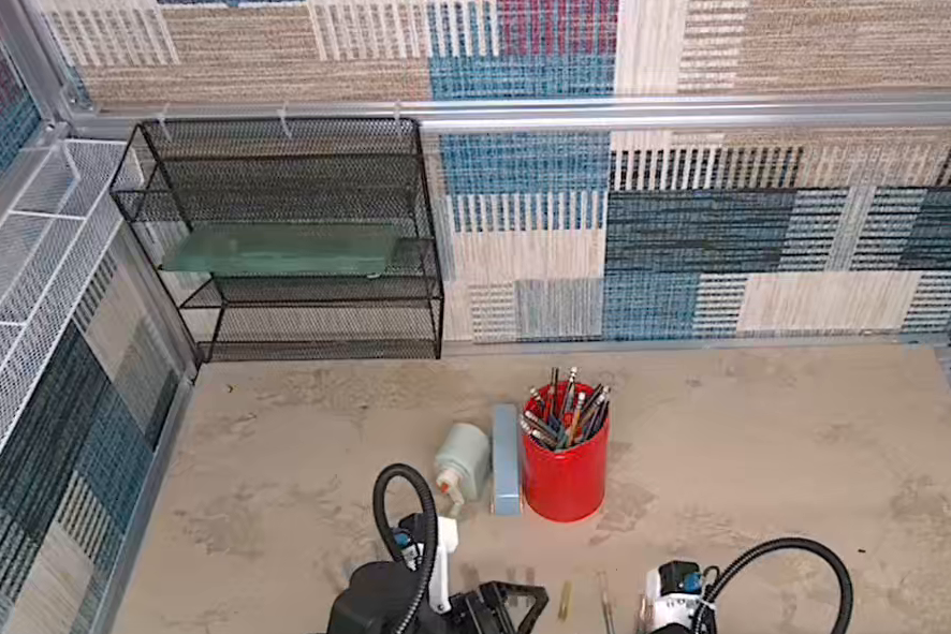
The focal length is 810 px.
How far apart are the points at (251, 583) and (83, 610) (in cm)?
20.4
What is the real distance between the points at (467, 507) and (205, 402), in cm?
44.6
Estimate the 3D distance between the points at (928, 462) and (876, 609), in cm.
25.0
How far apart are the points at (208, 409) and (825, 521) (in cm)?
86.2
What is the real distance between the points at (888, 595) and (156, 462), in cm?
100.0
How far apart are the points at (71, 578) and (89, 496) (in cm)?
10.5
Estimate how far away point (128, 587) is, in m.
0.996
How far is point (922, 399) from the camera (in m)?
1.170
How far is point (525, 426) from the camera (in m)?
0.919
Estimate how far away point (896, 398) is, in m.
1.172
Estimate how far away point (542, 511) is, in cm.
104.5
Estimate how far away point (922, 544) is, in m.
1.019
